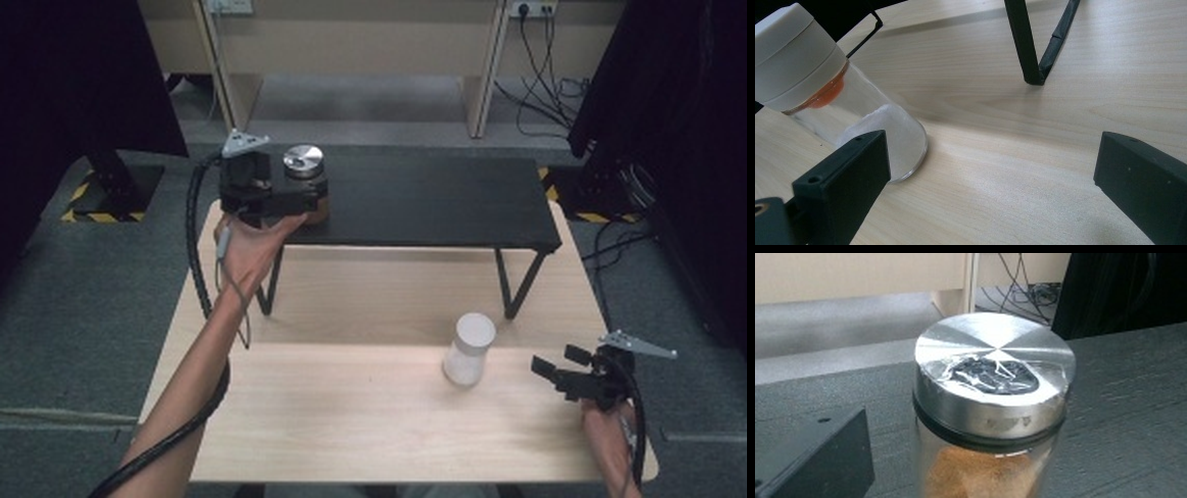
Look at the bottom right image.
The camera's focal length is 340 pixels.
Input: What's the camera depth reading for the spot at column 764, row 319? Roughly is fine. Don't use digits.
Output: Six feet.
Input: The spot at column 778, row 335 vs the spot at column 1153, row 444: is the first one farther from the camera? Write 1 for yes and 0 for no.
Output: 1
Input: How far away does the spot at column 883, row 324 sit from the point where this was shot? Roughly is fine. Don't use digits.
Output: Six feet.
